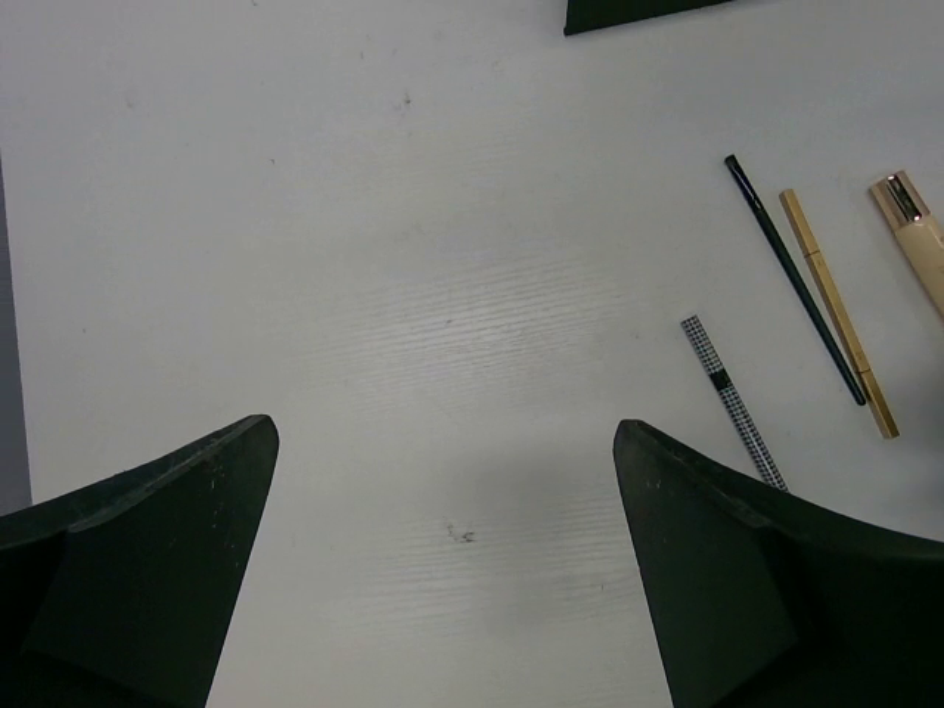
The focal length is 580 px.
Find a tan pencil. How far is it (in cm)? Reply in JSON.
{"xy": [814, 258], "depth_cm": 33.0}
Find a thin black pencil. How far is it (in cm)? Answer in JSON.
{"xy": [732, 162], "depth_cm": 33.9}
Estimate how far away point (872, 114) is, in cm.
33.4
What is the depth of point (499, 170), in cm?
35.7
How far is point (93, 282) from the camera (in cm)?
38.4
